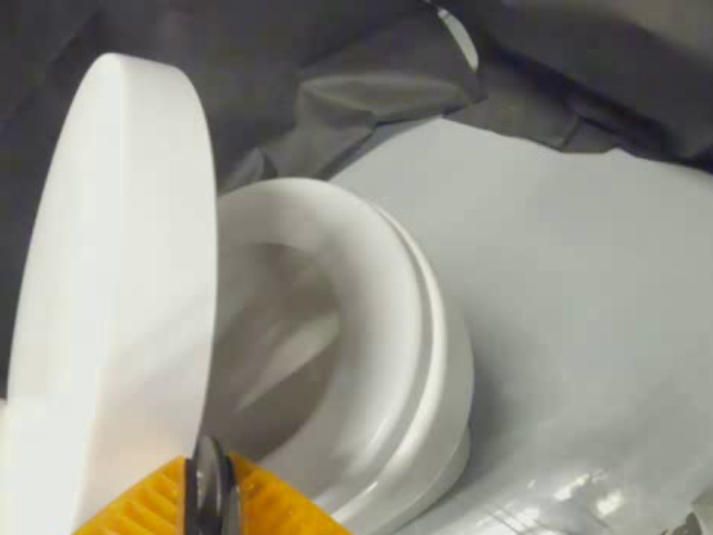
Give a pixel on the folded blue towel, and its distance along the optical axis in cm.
No folded blue towel in this image.
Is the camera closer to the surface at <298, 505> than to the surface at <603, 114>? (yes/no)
Yes.
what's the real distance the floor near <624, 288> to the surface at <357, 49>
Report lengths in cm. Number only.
70.3
